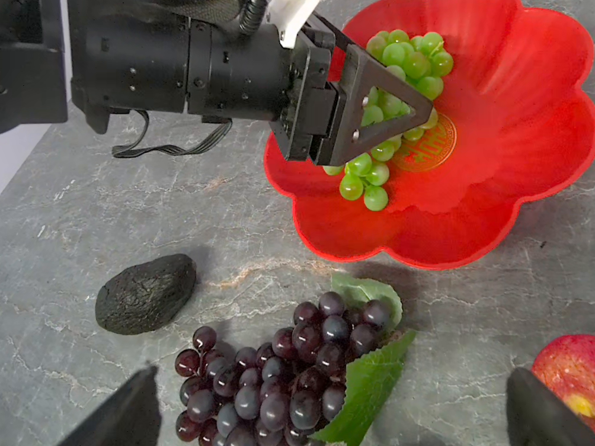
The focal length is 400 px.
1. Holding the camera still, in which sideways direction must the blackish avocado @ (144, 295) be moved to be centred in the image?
Right.
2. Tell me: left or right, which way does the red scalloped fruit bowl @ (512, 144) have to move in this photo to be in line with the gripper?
Left.
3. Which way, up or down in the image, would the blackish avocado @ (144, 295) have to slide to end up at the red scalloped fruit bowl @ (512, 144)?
Up.
